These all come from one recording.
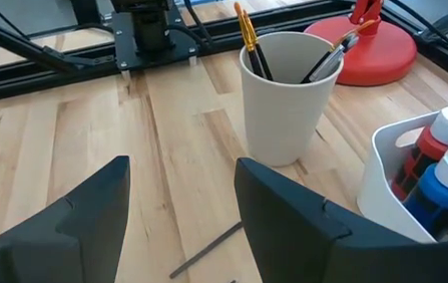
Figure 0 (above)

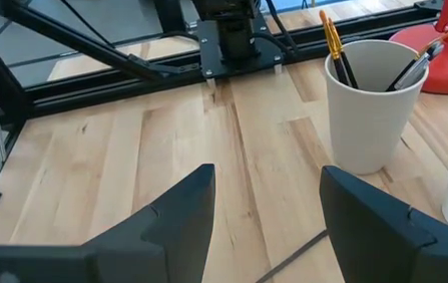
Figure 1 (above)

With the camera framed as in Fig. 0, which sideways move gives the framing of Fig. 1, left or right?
left
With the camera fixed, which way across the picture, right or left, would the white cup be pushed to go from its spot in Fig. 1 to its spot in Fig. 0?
left
